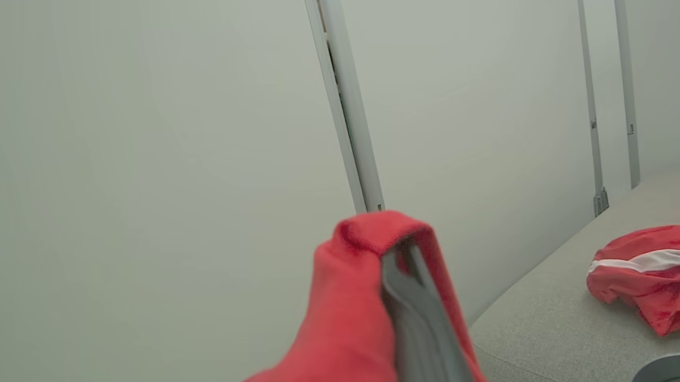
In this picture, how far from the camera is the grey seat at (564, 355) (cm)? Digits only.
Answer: 44.2
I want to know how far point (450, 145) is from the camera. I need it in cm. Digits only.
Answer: 90.4
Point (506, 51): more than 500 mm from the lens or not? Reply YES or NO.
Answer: YES
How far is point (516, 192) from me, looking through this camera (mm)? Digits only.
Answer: 1075
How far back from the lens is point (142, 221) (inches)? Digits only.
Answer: 22.0
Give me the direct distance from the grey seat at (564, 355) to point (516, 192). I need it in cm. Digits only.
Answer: 70.6
